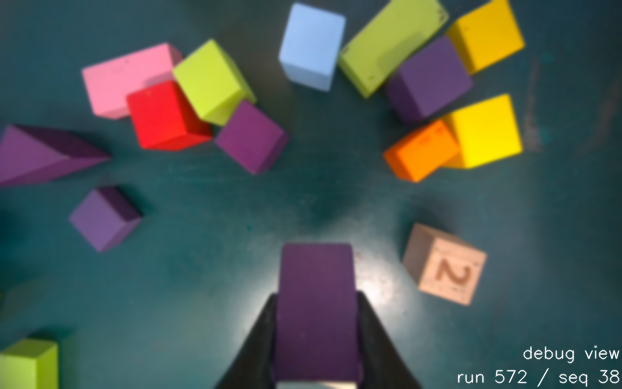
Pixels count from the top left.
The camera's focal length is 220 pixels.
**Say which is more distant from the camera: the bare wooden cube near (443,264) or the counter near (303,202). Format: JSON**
{"result": "counter"}

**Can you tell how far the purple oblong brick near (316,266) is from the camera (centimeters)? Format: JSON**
{"result_cm": 8}

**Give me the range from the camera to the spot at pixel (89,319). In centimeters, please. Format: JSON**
{"result_cm": 17}

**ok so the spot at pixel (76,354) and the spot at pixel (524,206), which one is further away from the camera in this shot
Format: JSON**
{"result": "spot at pixel (76,354)"}

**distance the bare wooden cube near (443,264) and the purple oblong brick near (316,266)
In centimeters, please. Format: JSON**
{"result_cm": 8}

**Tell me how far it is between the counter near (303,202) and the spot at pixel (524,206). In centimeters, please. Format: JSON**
{"result_cm": 15}

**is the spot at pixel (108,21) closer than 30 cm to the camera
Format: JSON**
{"result": true}

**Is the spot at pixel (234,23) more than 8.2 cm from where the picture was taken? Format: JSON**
{"result": true}

